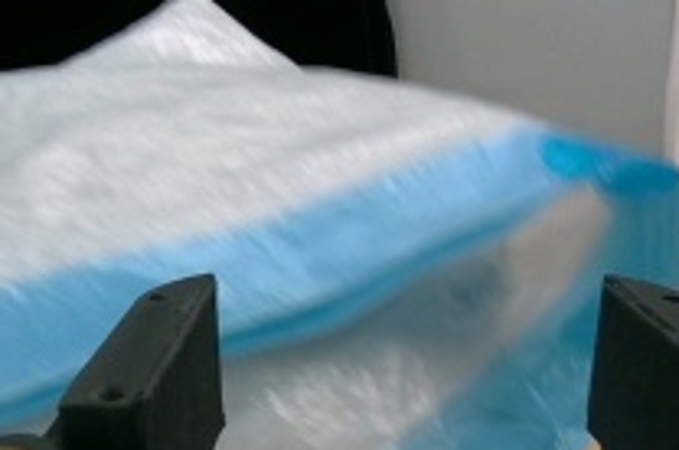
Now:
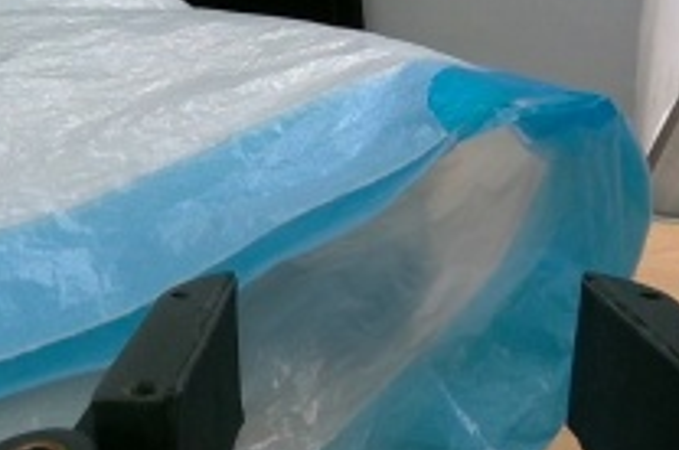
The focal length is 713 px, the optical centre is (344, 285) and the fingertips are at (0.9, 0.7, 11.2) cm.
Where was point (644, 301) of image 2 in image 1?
[669, 304]
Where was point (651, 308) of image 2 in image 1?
[677, 311]
